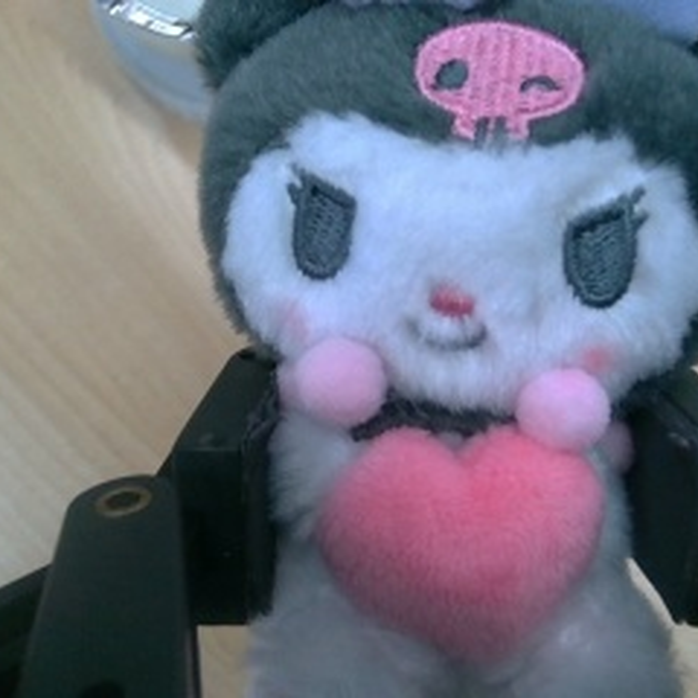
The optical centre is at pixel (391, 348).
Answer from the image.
How many cm is the pink padded heart from the camera along each axis? The axes are x right, y down, z forward; give signed x, y, z.
[0.7, 2.0, 6.8]
Relative to the camera, what is the 3D location of the small plush doll? Give three values in cm along the axes x right, y down, z forward.
[1.0, -1.7, 6.9]
